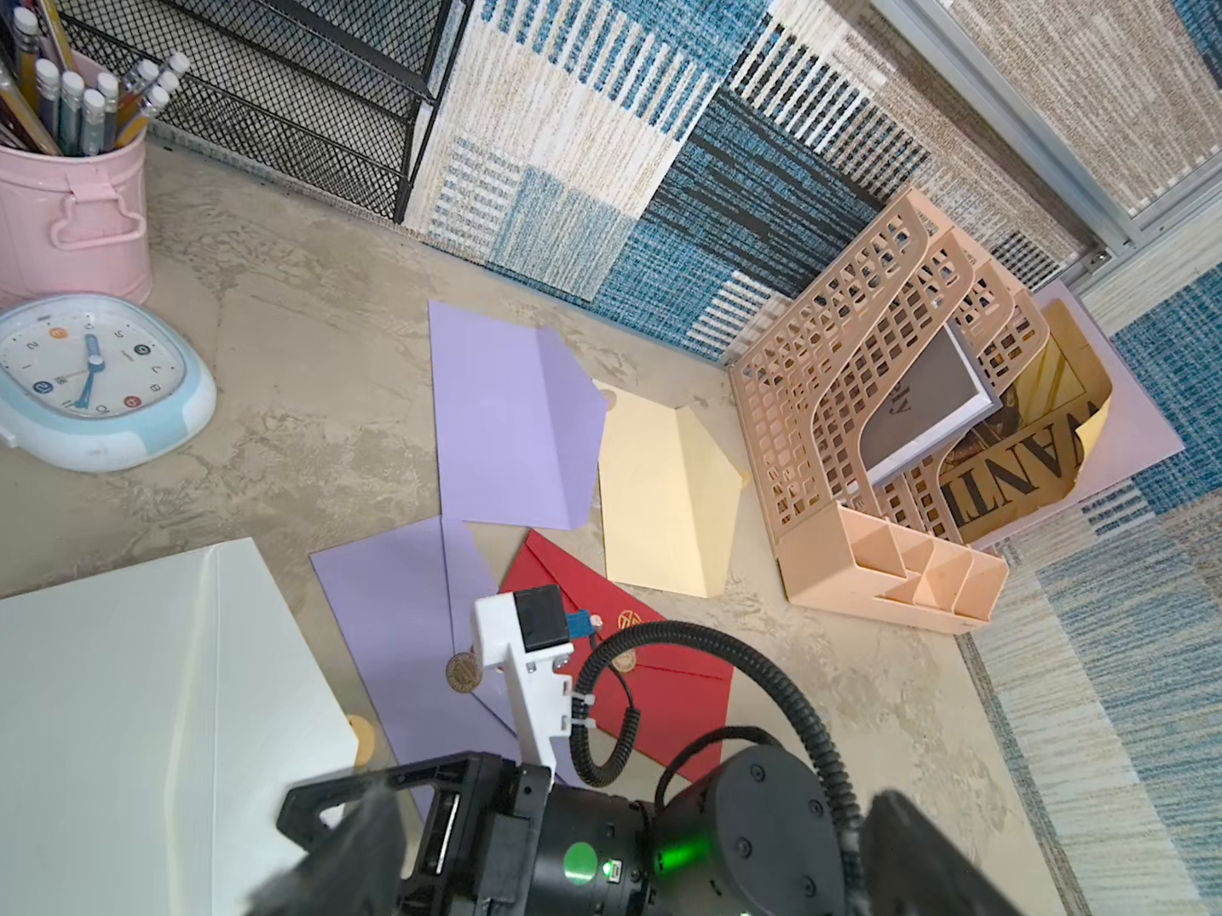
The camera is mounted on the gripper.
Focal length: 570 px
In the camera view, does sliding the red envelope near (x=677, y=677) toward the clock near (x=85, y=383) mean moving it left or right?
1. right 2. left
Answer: 2
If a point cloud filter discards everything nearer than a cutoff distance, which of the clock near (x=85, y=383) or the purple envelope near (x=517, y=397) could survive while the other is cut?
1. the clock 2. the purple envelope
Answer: 2
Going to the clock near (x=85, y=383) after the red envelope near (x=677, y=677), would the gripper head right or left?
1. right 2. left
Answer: 2
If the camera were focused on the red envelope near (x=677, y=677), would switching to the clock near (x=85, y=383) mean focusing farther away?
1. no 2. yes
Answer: 1
